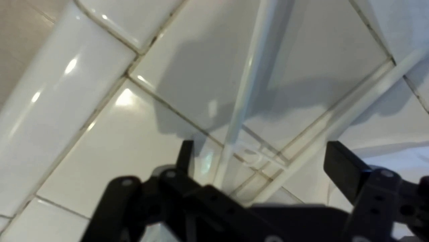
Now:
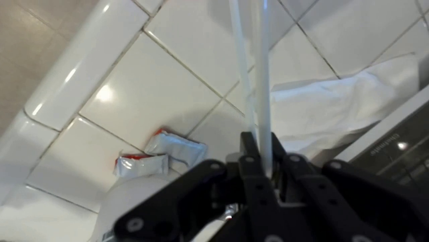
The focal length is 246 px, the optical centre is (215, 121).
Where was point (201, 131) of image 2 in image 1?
hidden
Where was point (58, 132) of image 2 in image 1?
[9, 219]
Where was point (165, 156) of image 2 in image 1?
out of view
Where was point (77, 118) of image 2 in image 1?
[35, 200]
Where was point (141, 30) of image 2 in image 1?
[124, 76]
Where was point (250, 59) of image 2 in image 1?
[306, 116]
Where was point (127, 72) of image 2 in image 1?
[105, 138]
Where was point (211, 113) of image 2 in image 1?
[238, 191]
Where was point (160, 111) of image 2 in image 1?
hidden
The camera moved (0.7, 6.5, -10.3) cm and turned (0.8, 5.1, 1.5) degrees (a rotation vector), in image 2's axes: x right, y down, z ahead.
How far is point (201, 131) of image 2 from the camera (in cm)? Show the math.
In image 1: hidden, so can't triangulate
Depth by eye ≈ 30.1 cm
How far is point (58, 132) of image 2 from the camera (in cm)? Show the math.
In image 1: (9, 219)
Lens distortion: small
Without the rotation = (9, 219) rotated by (-0.8, -5.1, -1.5) degrees = (-30, 238)
Disparity in y = 238 − 132 = 106 px
Pixels from centre = 238 − 121 = 117 px
Depth = (focal length × move down − pixels from centre × move ahead) / disparity = (246 × 6.5 − 117 × (-10.3)) / 106 = (1599 − (-1205.1)) / 106 = 2804.1 / 106 = 26.5 cm
